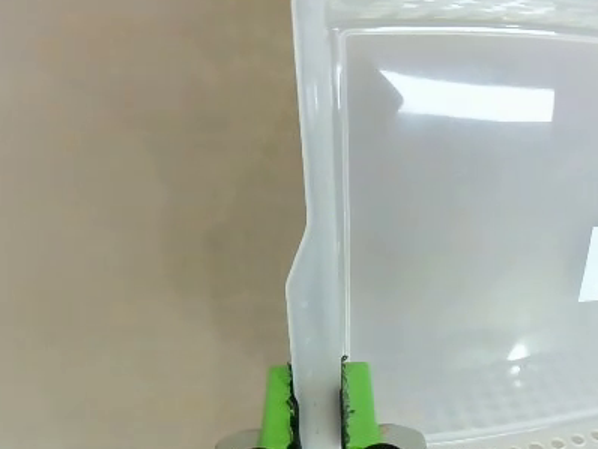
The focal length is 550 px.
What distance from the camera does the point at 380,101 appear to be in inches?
7.52

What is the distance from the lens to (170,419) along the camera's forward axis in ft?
0.849

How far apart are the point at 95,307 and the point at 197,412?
7.3cm

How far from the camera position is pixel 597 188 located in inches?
7.87

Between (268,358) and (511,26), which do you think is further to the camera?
(268,358)

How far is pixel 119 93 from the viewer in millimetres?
198

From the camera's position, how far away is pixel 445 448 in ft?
0.790

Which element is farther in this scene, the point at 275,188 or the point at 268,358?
the point at 268,358

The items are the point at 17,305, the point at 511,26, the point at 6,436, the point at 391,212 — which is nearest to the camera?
the point at 511,26

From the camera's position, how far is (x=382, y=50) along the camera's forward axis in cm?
18.5

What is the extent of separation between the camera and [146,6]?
0.604 ft

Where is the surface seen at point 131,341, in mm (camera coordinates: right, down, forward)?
(-78, 54, 241)

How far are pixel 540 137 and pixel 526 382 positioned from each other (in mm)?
116

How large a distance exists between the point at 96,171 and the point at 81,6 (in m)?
0.067

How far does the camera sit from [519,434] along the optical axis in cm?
23.6

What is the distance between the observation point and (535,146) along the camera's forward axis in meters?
0.195

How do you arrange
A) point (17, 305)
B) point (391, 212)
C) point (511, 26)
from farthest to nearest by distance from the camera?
point (17, 305) > point (391, 212) > point (511, 26)

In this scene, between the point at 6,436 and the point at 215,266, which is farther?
the point at 6,436

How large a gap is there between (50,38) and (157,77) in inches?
1.87

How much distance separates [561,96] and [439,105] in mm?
49

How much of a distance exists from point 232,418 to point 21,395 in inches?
4.68

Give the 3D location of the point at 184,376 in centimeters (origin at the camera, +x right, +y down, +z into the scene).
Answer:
(-5.5, 7.2, 24.7)

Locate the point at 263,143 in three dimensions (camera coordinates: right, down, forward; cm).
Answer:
(-1.3, -3.1, 20.3)
